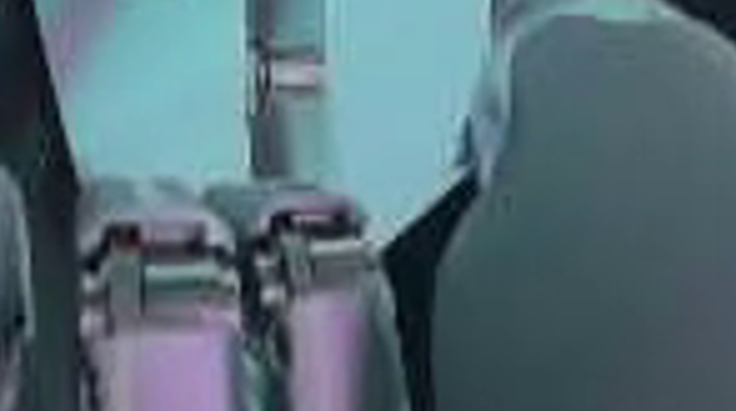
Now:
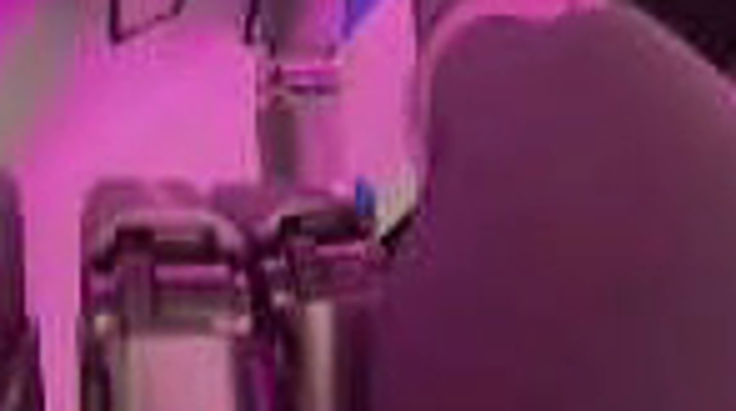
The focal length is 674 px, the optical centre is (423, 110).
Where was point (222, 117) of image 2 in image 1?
out of view
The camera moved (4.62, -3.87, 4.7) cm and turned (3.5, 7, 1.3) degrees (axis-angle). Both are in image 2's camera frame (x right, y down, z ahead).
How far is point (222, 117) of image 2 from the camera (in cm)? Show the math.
In image 1: out of view, so can't triangulate
Depth ≈ 20.5 cm
